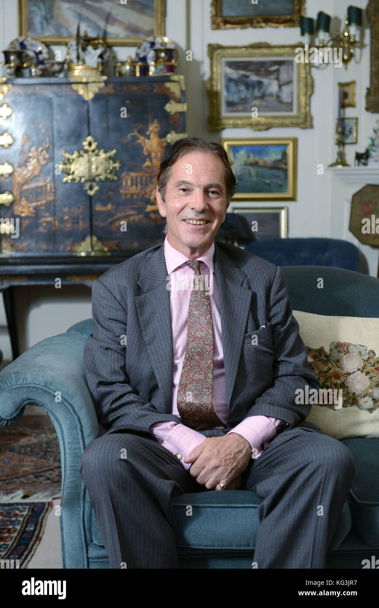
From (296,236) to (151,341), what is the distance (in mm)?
3008

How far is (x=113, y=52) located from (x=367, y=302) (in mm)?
2927

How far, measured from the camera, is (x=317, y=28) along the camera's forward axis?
170 inches

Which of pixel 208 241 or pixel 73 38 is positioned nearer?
pixel 208 241

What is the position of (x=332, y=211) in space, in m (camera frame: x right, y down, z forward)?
(1.03, -0.67, 4.55)

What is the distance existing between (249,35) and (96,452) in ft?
12.3

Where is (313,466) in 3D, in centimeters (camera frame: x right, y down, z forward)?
(30, 39, 152)

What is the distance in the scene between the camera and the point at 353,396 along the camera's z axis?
6.94ft

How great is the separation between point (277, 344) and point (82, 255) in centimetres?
235

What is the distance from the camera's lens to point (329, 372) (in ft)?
7.00

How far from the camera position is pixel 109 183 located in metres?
4.04

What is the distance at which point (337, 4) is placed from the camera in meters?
4.39

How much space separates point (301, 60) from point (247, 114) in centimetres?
53

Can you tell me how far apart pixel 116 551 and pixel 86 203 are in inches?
113

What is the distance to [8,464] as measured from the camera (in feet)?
10.6

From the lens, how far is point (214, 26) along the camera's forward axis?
4.43m

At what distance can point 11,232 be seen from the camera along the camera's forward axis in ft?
13.3

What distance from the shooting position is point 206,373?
1.83m

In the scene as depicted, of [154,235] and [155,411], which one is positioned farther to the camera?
[154,235]

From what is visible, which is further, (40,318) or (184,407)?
(40,318)

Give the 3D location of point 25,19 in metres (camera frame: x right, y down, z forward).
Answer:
(-1.12, -1.95, 4.32)
